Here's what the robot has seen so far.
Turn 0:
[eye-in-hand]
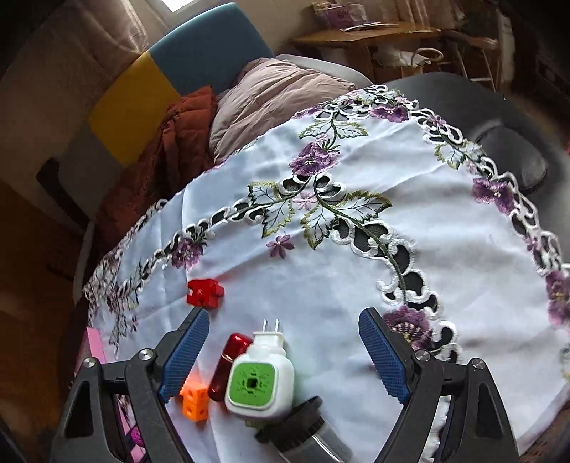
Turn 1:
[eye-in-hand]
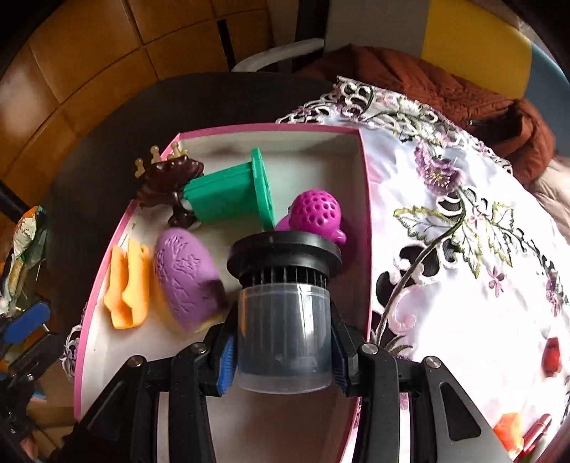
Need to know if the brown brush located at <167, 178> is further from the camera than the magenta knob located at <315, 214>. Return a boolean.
True
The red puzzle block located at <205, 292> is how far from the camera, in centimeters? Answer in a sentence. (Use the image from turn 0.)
The red puzzle block located at <205, 292> sits about 22.6 cm away.
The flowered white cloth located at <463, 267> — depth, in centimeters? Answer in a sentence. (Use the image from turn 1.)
The camera is 12.8 cm from the flowered white cloth located at <463, 267>.
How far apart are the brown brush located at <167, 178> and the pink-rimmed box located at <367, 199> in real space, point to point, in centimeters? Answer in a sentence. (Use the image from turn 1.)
It's about 13.8 cm.
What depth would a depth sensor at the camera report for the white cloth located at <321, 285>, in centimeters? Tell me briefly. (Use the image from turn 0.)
Around 19.4 cm.
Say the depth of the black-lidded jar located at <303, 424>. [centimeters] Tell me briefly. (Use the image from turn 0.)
Close to 10.9 cm.
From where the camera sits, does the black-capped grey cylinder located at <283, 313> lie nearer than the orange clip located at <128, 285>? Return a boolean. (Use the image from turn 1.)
True
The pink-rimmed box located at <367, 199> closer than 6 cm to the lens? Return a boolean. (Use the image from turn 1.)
False
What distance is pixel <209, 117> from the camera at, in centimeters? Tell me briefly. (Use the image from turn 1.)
Maybe 26.1 cm.
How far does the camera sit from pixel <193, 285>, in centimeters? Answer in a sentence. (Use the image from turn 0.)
Pixel <193, 285> sits about 23.7 cm away.
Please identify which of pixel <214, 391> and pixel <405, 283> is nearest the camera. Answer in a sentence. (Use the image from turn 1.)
Pixel <214, 391> is closer to the camera.
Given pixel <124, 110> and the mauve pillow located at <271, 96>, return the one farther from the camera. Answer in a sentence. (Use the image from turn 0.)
It's pixel <124, 110>.
